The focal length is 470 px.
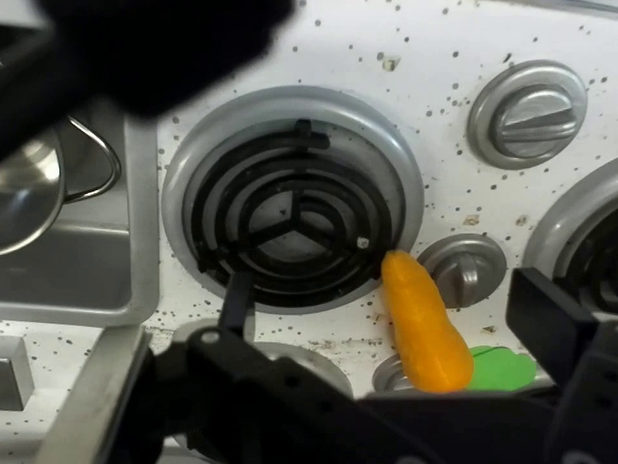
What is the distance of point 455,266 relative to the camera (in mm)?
251

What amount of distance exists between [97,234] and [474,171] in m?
0.21

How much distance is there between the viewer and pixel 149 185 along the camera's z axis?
0.758ft

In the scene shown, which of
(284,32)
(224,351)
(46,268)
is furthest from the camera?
(46,268)

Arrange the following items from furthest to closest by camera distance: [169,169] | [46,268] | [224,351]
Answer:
[46,268], [169,169], [224,351]

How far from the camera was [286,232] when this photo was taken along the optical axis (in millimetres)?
243

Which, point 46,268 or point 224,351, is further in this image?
point 46,268

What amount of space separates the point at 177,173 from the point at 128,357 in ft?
0.44

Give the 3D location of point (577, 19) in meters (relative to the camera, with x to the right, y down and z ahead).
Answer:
(0.108, -0.085, 0.191)

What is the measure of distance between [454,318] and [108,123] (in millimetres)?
216

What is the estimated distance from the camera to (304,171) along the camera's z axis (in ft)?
0.73

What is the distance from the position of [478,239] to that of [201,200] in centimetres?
14.3

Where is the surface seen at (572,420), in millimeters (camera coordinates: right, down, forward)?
(43, 30, 77)

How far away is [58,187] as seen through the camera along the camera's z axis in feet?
0.79

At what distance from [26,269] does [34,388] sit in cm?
9.3

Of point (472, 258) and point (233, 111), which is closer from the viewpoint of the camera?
point (233, 111)

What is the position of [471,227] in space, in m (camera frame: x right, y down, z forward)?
(0.084, -0.003, 0.246)

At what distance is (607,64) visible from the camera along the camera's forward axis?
201 mm

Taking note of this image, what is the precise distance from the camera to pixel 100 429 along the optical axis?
3.20 inches

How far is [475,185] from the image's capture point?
231 mm

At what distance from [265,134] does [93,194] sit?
0.10 m

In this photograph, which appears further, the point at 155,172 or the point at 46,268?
the point at 46,268

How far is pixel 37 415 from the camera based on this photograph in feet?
1.08
